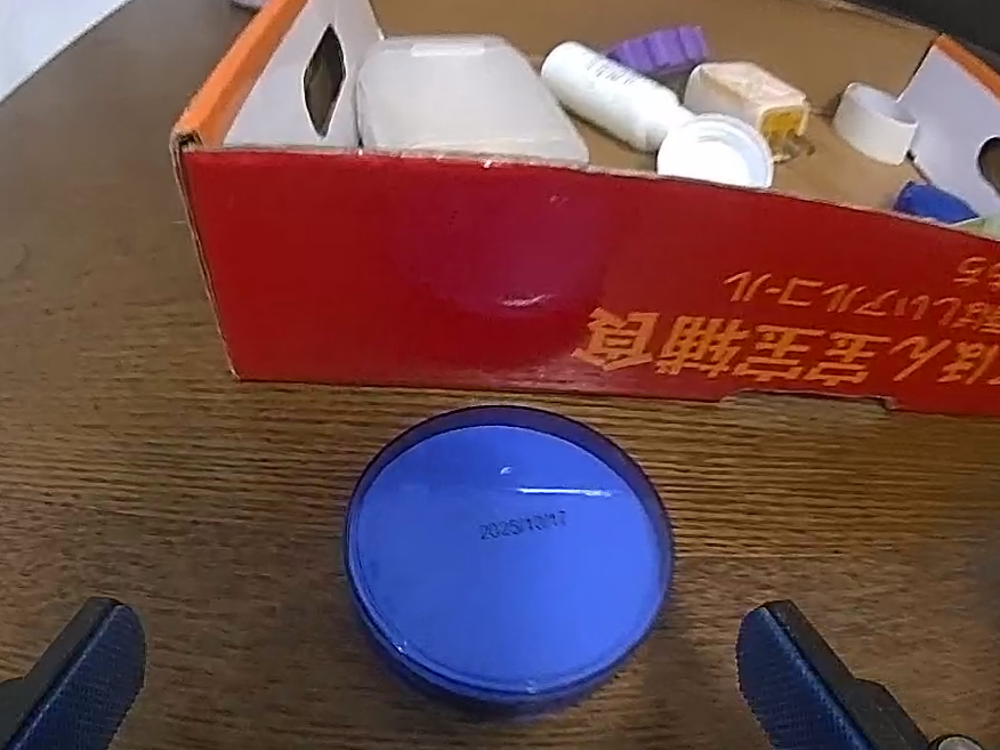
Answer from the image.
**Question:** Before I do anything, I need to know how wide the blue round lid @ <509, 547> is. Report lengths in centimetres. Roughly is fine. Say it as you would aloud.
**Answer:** Seven centimetres

